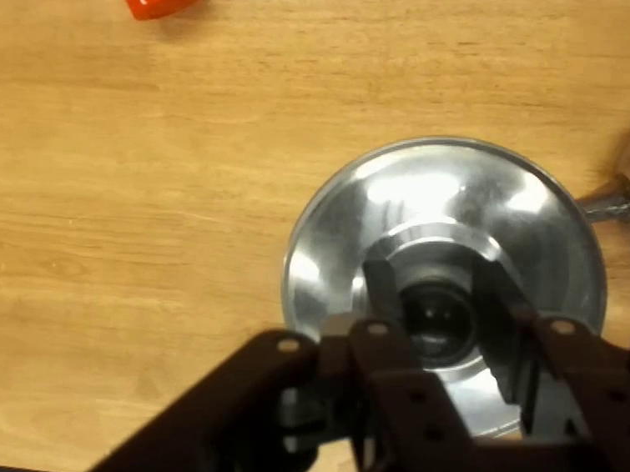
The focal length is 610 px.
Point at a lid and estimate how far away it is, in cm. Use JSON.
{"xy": [439, 201], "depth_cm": 17.4}
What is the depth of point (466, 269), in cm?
16.7
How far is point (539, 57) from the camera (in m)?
0.364
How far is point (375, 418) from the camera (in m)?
0.095
